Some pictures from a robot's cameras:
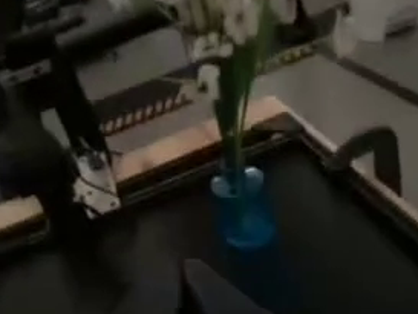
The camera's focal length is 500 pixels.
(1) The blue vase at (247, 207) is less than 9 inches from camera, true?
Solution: No.
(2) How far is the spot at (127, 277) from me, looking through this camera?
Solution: 24.3 inches.
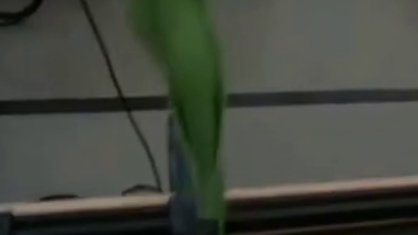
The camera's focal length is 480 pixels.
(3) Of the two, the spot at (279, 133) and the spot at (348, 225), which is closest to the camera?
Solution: The spot at (348, 225).
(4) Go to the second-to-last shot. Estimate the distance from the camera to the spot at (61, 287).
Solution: 24.8 inches.
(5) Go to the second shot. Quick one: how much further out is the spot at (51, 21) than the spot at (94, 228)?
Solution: 65.2 inches.
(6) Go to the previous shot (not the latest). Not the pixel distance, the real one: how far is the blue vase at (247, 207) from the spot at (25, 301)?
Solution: 12.4 inches.
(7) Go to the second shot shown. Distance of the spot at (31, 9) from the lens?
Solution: 78.9 inches.
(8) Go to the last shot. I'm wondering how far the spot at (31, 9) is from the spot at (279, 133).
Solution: 42.5 inches.
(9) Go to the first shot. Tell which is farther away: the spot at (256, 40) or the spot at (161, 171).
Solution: The spot at (161, 171).
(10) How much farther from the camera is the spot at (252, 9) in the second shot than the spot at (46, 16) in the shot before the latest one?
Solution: 37.1 inches.
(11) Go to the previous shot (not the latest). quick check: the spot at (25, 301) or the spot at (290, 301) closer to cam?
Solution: The spot at (290, 301).
